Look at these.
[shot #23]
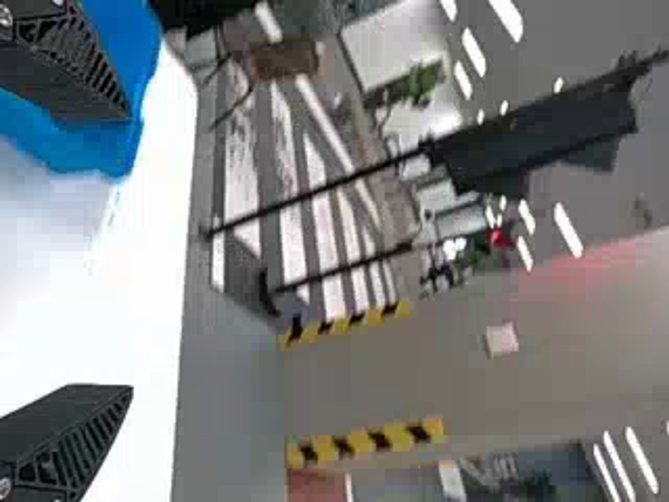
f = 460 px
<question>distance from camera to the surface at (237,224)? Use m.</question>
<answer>2.18</answer>
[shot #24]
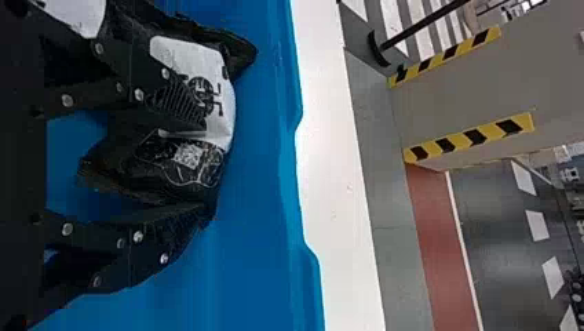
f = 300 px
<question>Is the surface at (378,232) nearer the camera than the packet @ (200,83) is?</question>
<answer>No.</answer>
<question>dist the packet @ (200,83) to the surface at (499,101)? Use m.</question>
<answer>2.14</answer>
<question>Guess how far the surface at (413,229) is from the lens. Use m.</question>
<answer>1.98</answer>
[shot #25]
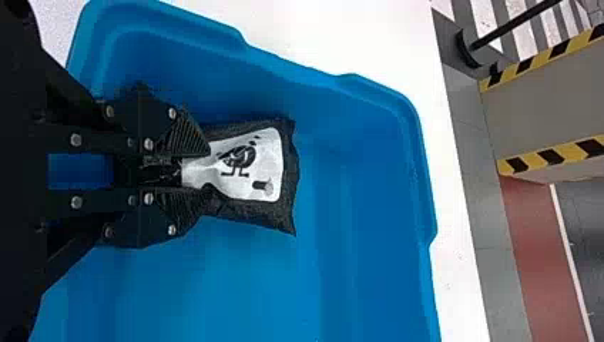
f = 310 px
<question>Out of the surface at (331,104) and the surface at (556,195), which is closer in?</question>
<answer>surface at (331,104)</answer>
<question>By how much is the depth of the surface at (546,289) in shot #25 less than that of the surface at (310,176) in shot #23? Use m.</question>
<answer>2.54</answer>
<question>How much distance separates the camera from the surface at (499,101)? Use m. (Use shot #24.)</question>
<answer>1.84</answer>
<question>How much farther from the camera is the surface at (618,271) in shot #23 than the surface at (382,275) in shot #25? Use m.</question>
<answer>1.94</answer>
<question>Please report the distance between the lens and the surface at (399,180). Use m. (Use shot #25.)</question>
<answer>0.26</answer>
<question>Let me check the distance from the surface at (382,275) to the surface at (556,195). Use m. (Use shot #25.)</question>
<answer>3.10</answer>
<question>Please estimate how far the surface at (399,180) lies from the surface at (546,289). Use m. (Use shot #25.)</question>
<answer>2.49</answer>
